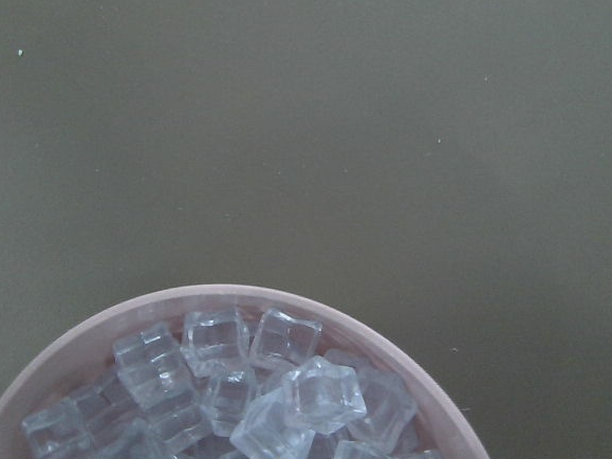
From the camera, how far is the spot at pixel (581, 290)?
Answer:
Seen from the camera, the spot at pixel (581, 290) lies at a depth of 25.1 cm.
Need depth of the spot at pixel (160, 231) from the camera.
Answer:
The z-distance from the camera to the spot at pixel (160, 231) is 27.7 cm.
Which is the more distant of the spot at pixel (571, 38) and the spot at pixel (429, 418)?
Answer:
Of the two, the spot at pixel (571, 38) and the spot at pixel (429, 418), the farther is the spot at pixel (571, 38).
